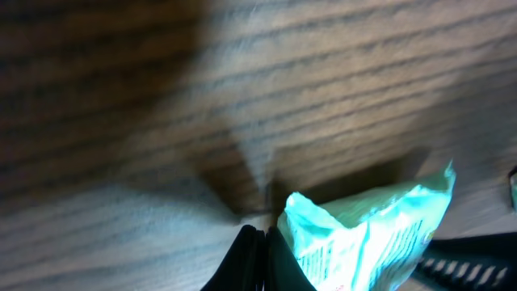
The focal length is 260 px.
**Question:** How far is the pale green plastic wipes packet at column 358, row 238 from where the fingertips are in cm? Roughly is fine.
**Answer:** ~4 centimetres

